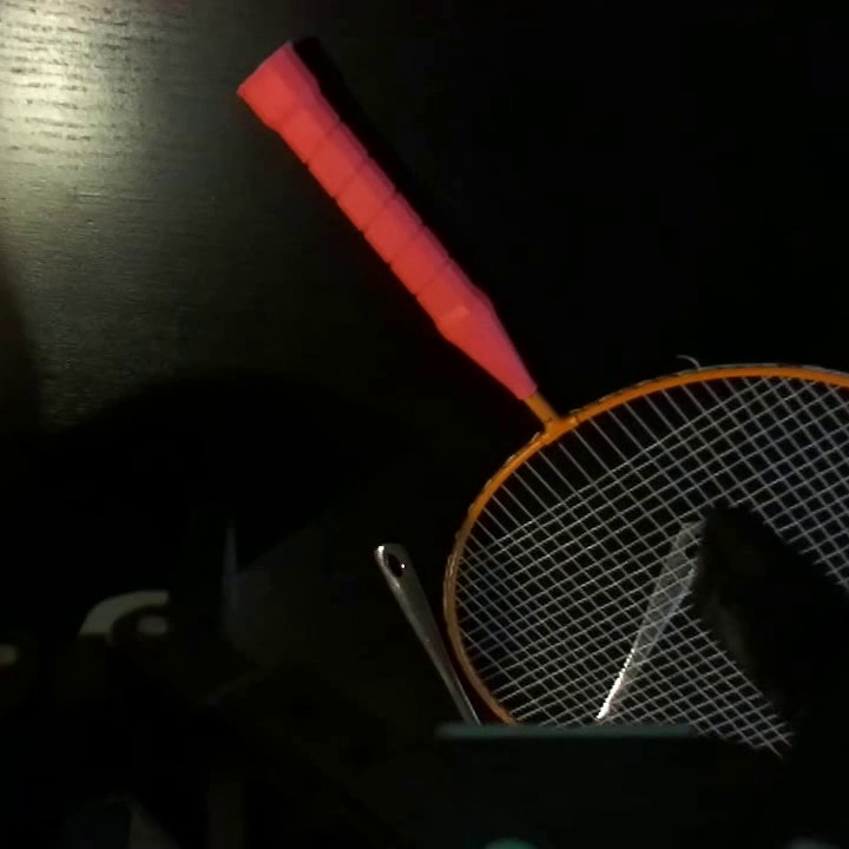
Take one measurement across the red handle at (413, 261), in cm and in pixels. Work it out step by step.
Actual span ≈ 20.5 cm
Edges: (261, 65), (519, 398)
Span in the image = √((519 - 261)² + (398 - 65)²) = 421 px
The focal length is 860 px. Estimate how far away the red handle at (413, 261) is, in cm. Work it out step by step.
Distance = focal length × actual span / span in the image = 860 × 20.5 / 421 = 41.9 cm
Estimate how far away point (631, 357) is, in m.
0.438
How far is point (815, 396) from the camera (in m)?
0.428
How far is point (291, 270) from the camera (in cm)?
44.8
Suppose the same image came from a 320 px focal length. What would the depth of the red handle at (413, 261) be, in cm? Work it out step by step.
Distance = focal length × actual span / span in the image = 320 × 20.5 / 421 = 15.6 cm
